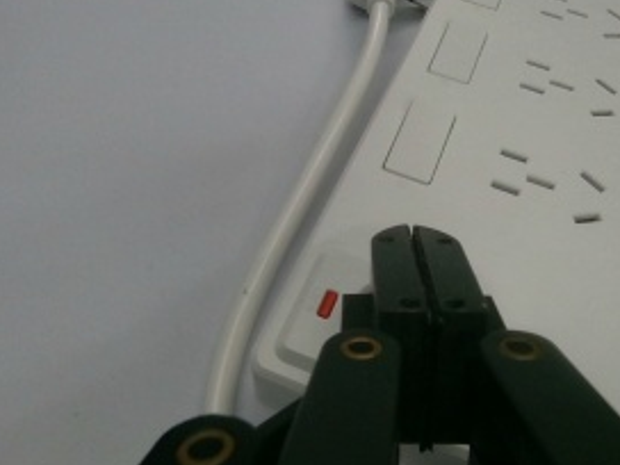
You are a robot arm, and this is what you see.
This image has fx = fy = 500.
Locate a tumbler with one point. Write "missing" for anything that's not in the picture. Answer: missing
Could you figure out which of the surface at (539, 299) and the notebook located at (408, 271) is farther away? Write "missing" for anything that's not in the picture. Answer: missing
